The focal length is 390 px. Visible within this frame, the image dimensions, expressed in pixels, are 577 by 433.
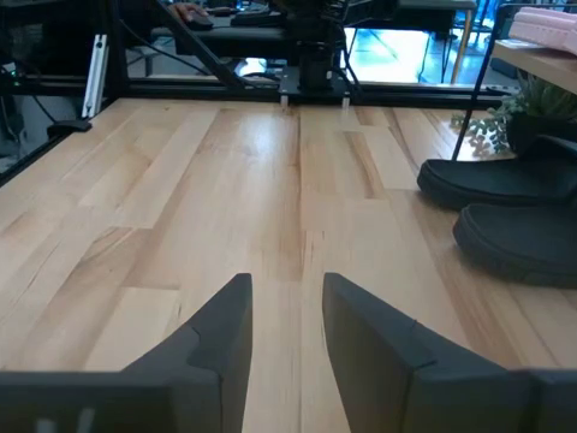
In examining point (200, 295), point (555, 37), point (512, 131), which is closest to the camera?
point (200, 295)

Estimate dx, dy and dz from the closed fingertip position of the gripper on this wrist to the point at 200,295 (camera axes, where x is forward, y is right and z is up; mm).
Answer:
(180, -69, -41)

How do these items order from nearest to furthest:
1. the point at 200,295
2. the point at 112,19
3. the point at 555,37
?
the point at 200,295 < the point at 555,37 < the point at 112,19

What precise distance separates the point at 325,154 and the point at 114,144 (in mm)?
294

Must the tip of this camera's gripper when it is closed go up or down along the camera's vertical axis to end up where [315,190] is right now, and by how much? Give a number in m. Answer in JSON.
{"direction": "up", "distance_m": 0.047}

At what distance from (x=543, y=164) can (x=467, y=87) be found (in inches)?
15.69

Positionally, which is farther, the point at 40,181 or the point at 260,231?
the point at 40,181

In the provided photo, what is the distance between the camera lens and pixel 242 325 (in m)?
0.074

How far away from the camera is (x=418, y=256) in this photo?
344 millimetres

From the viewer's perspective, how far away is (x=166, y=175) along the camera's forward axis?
455mm

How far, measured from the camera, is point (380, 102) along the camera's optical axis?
0.721 m

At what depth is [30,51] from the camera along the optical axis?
75.4 cm

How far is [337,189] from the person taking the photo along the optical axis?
17.30 inches

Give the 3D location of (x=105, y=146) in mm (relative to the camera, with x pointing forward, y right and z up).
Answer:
(523, -257, 99)

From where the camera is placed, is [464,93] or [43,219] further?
[464,93]

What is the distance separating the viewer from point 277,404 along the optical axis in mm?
220

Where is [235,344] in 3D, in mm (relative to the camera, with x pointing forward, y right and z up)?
(66, -9, -22)

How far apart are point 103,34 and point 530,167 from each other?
26.81 inches

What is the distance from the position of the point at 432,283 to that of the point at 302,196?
16.4 centimetres

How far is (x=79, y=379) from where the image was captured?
3.3 cm

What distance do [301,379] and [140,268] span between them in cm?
16.0

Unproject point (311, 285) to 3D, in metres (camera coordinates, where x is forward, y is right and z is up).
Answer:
(0.305, 0.018, -0.054)

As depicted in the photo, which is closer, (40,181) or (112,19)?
(40,181)

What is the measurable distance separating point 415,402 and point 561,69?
1.096ft

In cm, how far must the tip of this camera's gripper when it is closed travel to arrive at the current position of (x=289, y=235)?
25.1

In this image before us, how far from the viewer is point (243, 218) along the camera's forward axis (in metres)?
0.383

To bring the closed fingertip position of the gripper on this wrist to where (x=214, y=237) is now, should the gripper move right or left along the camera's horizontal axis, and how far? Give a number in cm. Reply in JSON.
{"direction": "left", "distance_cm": 7.0}
